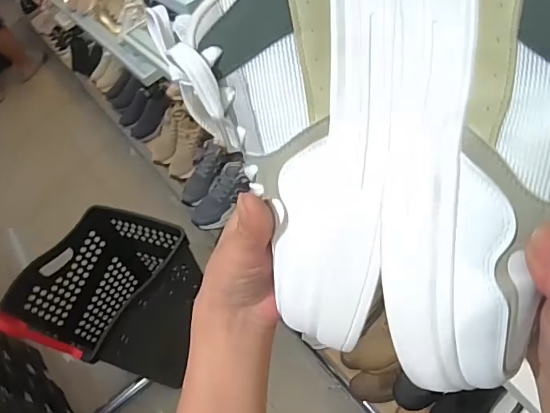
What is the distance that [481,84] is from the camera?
181 mm

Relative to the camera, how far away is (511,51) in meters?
0.169

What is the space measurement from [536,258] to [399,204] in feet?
0.197

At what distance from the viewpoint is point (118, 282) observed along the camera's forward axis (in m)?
1.536

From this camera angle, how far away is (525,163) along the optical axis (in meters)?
0.170

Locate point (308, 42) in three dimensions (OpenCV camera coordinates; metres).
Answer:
(0.015, -0.078, 0.224)

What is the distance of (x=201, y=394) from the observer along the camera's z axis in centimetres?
32.6

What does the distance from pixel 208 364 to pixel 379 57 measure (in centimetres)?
22.6

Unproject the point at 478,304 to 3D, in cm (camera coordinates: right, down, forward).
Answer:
(8.2, 3.8, 18.4)

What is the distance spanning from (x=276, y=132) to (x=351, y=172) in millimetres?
42

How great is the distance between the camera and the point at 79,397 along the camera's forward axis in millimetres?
1621

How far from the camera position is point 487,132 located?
178 mm

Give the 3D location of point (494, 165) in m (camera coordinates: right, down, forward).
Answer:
(0.083, -0.018, 0.176)

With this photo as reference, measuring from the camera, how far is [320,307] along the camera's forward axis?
0.240 meters

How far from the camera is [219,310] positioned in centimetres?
31.6
